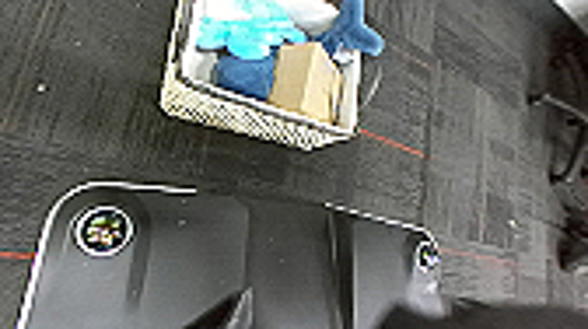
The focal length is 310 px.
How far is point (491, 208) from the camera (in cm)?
124.1
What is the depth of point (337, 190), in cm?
87.1
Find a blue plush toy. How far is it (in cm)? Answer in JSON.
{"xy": [351, 33], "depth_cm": 67.8}
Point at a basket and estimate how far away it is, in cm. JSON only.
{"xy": [197, 103], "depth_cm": 57.2}
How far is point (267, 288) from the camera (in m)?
0.475
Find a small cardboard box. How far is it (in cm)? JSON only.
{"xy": [306, 75], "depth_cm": 59.1}
